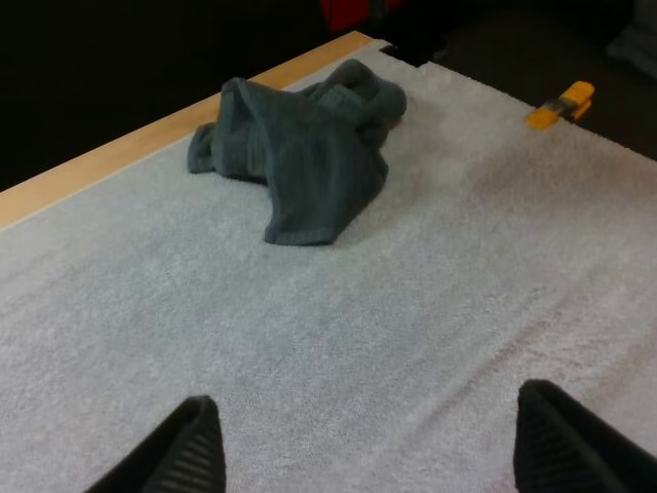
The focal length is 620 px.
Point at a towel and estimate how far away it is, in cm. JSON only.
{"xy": [309, 143], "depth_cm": 47.6}
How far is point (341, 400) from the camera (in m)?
0.381
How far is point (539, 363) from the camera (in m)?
0.402
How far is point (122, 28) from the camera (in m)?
0.639
